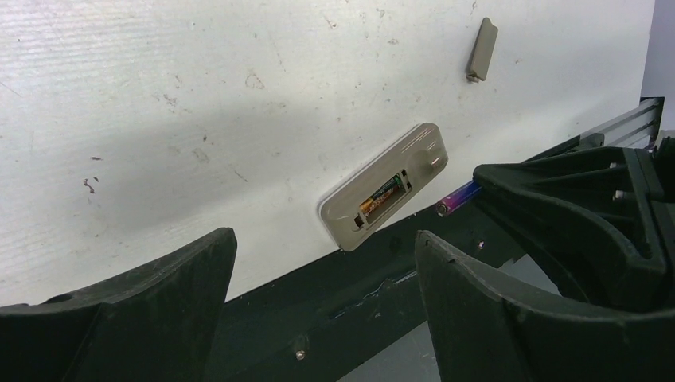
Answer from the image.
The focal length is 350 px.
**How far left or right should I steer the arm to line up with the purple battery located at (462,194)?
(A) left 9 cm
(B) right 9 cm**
B

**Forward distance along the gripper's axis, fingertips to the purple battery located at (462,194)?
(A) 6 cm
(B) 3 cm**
A

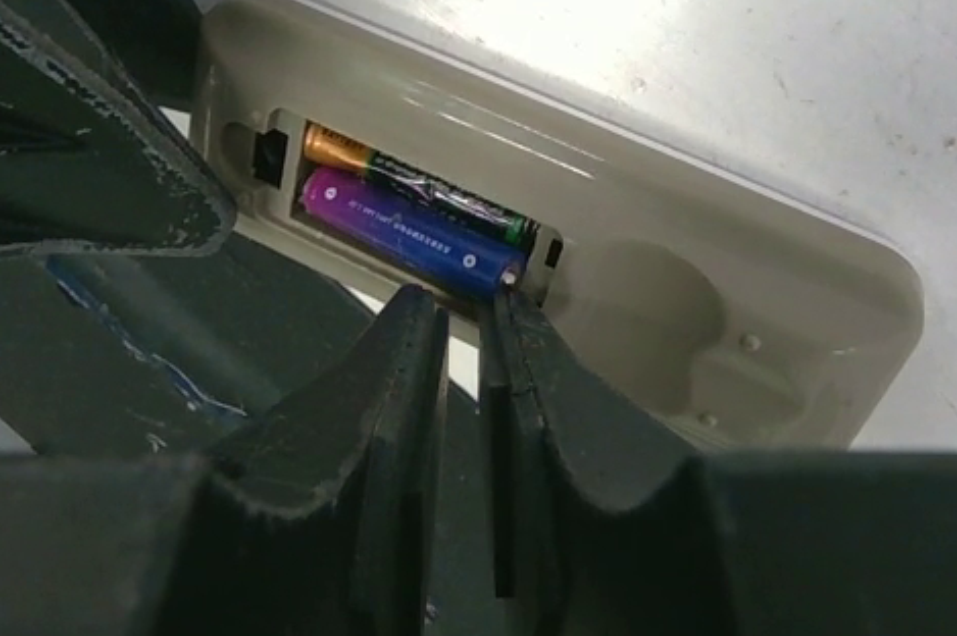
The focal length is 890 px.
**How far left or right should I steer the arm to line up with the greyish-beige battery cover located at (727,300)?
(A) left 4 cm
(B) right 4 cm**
B

